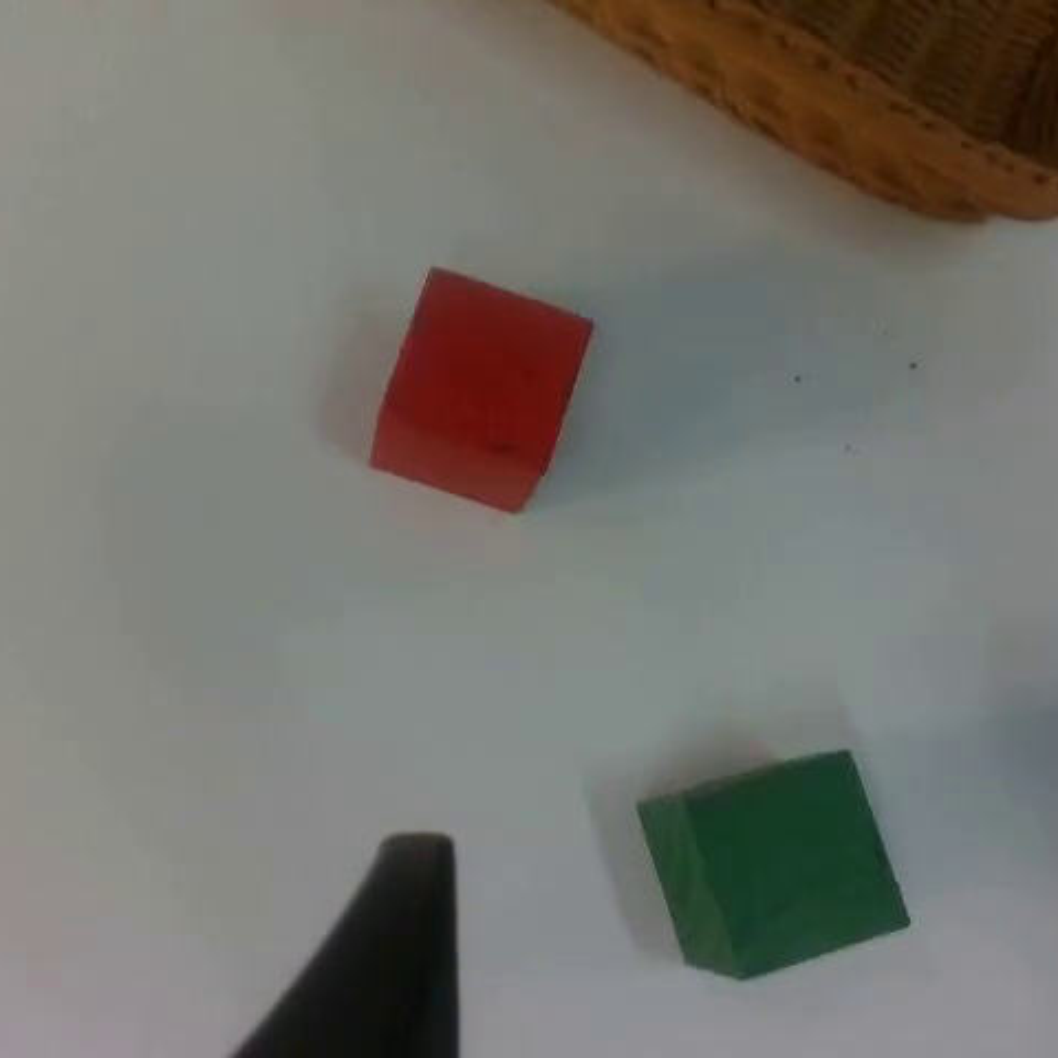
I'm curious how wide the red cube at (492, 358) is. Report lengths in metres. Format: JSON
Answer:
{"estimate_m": 0.048}
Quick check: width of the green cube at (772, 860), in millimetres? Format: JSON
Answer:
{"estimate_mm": 62}
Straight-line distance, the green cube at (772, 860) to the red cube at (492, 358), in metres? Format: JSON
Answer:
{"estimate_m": 0.156}
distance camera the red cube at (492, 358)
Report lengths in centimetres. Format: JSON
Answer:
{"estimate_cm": 37.8}
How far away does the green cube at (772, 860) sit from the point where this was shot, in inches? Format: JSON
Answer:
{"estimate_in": 14.0}
